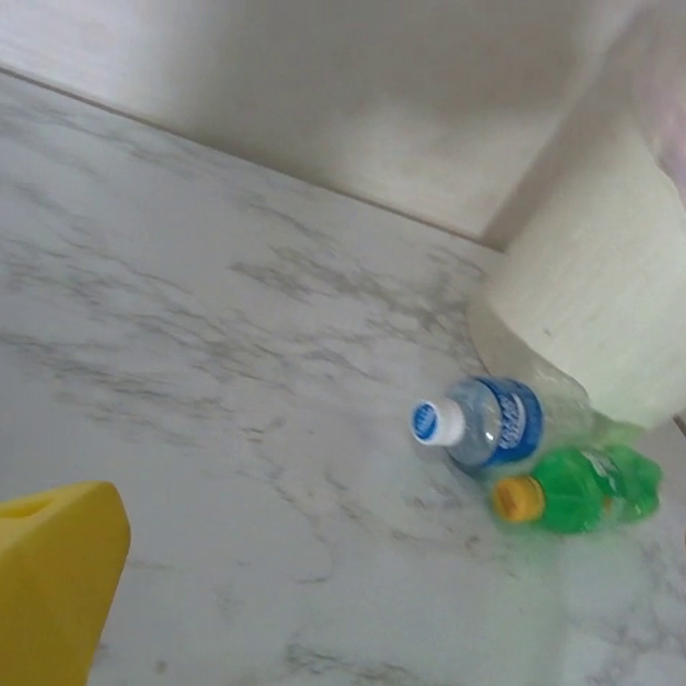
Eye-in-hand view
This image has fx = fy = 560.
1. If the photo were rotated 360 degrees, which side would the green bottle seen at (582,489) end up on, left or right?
right
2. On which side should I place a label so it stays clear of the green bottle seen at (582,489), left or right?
left
